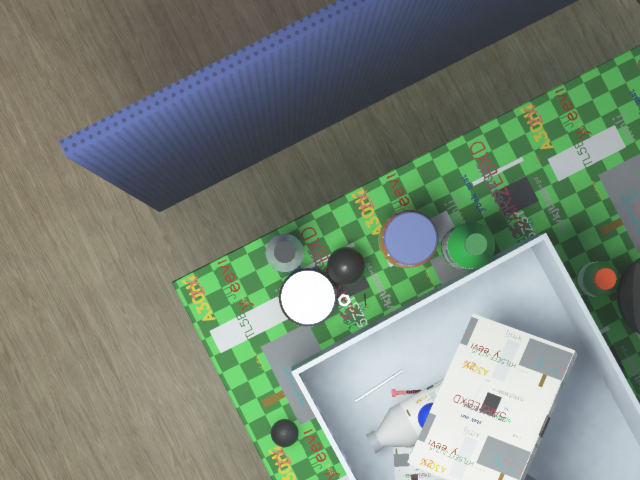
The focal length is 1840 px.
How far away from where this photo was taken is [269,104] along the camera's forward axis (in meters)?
2.657

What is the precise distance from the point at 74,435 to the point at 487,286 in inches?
47.22

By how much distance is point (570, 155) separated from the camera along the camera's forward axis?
2711 mm

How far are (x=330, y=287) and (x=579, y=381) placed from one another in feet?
1.289

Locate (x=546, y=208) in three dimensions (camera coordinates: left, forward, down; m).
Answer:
(-0.334, 2.708, -0.046)

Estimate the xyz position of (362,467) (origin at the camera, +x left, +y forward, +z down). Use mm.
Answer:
(-62, 2690, 333)

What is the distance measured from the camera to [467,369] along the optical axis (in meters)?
2.575

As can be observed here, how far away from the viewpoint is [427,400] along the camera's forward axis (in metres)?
2.636

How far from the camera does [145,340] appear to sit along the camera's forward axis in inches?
142.05

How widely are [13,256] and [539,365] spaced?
1405 mm

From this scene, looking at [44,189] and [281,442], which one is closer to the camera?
[281,442]

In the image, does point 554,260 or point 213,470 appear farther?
point 213,470

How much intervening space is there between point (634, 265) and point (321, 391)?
1.614 ft

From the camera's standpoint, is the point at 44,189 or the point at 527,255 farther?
the point at 44,189

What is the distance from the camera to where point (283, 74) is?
2.380m

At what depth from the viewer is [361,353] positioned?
2.695 metres

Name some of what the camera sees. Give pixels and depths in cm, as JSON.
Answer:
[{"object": "bottle", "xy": [597, 279], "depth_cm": 259.8}]

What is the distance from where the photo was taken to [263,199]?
3.619 meters
